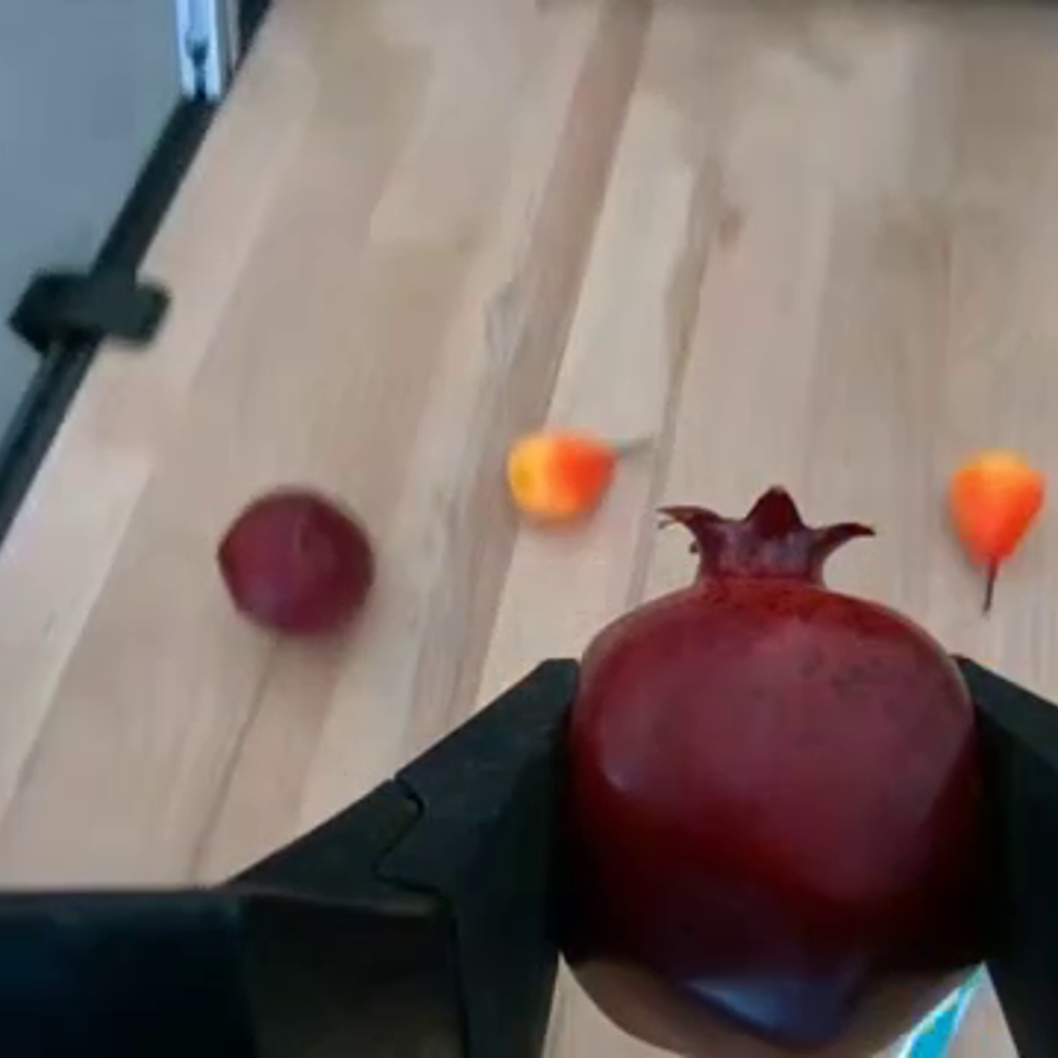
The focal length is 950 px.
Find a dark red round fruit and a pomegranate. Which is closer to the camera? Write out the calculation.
Dark red round fruit: at (295, 548), depth: about 28.6 cm
Pomegranate: at (774, 745), depth: about 8.3 cm
Compare the depths: 8.3 < 28.6
Answer: pomegranate
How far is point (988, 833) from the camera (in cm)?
8.5
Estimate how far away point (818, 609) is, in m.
0.093
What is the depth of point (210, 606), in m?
0.325
